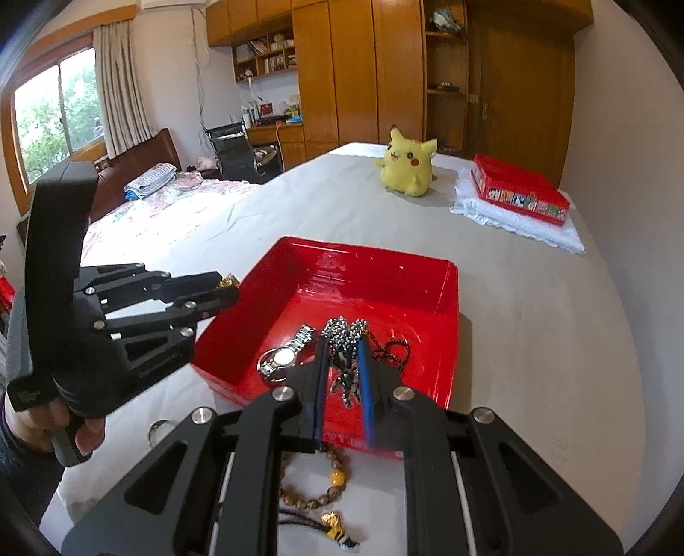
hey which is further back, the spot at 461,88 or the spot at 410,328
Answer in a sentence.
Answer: The more distant is the spot at 461,88.
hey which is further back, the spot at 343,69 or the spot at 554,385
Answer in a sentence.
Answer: The more distant is the spot at 343,69.
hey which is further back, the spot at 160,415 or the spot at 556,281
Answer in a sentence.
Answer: The more distant is the spot at 556,281.
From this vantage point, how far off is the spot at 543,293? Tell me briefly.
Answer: Around 344 mm.
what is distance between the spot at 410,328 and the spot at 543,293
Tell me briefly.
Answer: Straight line: 252 mm.
